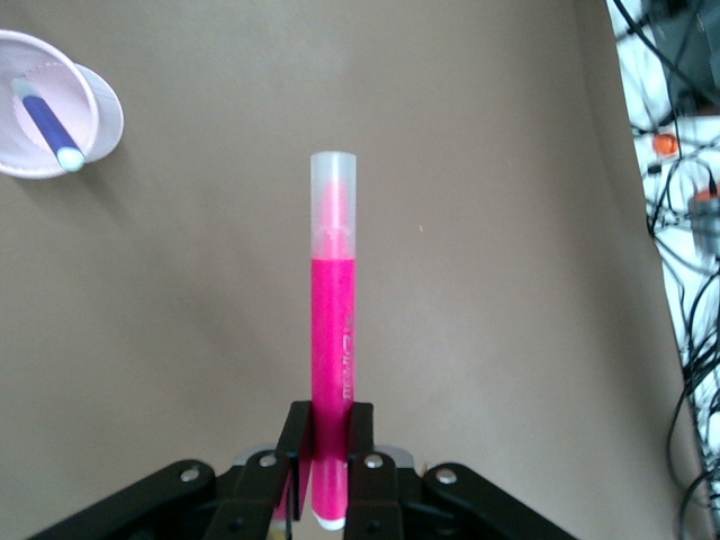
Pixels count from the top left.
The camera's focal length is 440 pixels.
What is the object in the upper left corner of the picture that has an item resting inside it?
It is a white cup.
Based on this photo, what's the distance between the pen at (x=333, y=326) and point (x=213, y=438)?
17.2 inches
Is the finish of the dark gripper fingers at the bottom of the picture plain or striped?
Plain
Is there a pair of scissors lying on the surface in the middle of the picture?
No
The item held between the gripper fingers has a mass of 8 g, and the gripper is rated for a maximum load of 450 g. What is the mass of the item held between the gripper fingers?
Its mass is 8 g.
